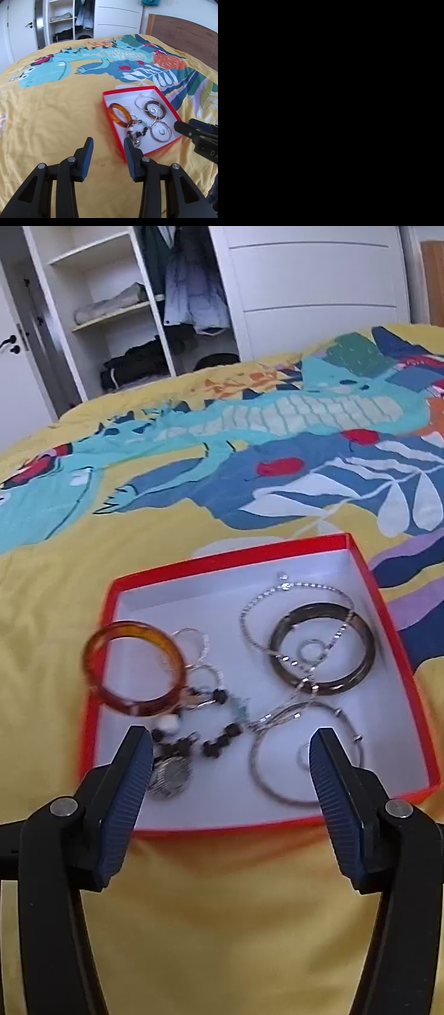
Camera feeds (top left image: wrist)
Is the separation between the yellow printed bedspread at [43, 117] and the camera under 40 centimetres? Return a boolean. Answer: true
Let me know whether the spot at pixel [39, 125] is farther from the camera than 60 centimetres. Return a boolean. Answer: false
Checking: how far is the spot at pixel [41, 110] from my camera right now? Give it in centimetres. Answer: about 28.7 centimetres
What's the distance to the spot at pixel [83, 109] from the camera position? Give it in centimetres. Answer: about 30.4 centimetres
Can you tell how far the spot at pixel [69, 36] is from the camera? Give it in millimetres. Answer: about 1191 millimetres
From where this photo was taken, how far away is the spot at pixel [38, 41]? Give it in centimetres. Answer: about 120.0 centimetres
